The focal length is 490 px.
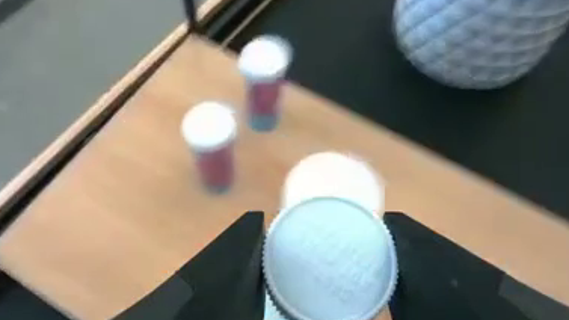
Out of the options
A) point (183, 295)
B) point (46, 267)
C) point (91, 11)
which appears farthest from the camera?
point (91, 11)

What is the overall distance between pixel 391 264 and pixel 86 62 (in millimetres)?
1445

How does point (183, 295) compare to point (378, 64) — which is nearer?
point (183, 295)

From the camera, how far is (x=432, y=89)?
0.40m

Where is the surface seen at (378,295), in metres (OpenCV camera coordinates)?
(0.017, 0.025, 0.091)

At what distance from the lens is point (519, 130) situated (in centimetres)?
39.2

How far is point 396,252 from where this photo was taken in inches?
3.69

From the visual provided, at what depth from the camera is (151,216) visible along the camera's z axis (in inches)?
12.21

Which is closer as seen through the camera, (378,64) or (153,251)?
(153,251)

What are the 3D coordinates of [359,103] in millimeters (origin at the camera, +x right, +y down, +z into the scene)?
(61, -46, 394)

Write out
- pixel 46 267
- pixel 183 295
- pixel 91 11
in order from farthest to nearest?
1. pixel 91 11
2. pixel 46 267
3. pixel 183 295

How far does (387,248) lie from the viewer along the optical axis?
9.4cm

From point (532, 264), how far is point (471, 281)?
255 mm

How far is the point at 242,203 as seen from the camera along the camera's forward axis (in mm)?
309

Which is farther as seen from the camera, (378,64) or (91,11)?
(91,11)

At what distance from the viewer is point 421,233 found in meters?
0.09

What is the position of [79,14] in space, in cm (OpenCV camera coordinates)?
(-62.9, -44.7, 147.6)

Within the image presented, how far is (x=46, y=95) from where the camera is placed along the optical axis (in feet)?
4.31

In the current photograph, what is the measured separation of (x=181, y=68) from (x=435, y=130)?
20.0 cm

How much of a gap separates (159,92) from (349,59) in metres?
0.17

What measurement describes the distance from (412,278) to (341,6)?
15.65 inches

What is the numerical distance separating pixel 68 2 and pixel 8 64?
28.3 centimetres

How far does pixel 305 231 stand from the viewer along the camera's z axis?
0.10 m
